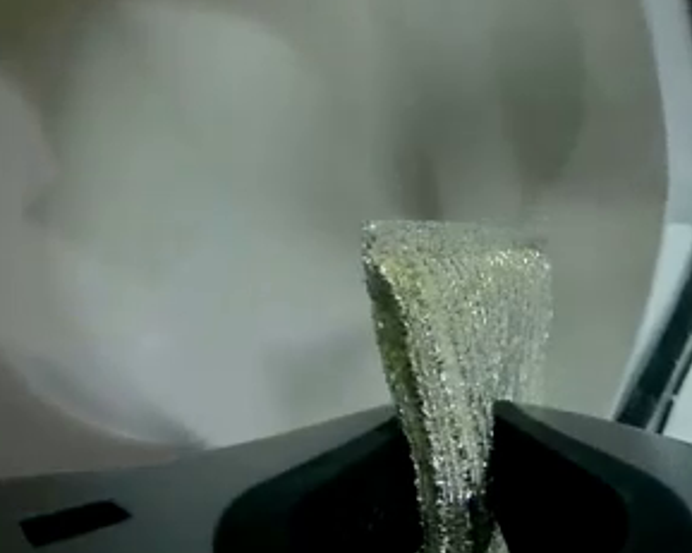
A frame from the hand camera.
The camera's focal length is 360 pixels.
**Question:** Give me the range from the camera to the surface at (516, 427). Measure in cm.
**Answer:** Roughly 8 cm from the viewpoint.

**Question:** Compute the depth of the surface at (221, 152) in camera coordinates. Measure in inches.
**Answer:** Roughly 5 in from the viewpoint.

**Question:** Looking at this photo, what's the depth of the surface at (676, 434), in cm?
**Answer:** I'd estimate 12 cm.

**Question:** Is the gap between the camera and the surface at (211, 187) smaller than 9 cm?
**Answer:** No

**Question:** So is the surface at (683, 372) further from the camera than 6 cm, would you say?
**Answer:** Yes

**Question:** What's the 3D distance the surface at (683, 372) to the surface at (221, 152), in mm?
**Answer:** 237 mm

